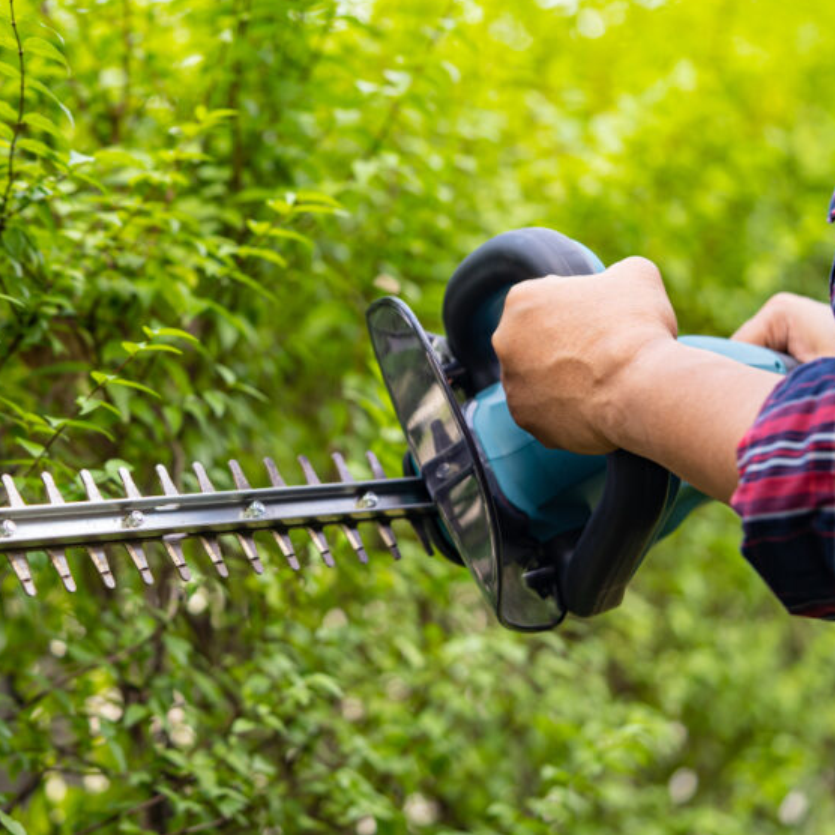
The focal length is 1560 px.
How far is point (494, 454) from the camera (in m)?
0.816
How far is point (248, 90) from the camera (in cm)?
128.5
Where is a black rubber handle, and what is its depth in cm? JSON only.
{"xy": [627, 472], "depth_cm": 75.6}
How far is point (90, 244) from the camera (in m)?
1.127
